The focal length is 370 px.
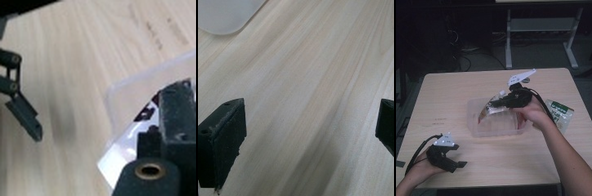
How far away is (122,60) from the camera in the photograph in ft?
1.261

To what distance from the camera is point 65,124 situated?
1.153 ft

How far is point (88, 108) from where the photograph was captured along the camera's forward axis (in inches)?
13.94

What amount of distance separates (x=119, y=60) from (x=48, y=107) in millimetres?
86

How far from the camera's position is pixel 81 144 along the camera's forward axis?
12.98 inches

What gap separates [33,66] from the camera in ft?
1.380

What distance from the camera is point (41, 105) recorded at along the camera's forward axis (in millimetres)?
377

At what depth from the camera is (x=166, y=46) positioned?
37.8 cm

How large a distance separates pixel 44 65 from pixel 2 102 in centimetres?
6.0

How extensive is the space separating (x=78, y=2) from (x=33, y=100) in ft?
0.535

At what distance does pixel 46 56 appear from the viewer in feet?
1.398

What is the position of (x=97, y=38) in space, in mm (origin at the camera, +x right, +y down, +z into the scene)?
(0, -69, 422)

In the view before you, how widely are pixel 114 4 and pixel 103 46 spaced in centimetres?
7.8

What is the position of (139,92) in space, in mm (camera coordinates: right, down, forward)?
(27, -4, 238)

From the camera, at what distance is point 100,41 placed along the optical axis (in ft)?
1.364

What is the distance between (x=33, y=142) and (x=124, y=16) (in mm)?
185

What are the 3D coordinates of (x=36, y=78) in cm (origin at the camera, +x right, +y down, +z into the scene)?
(-6.4, -2.1, 40.6)
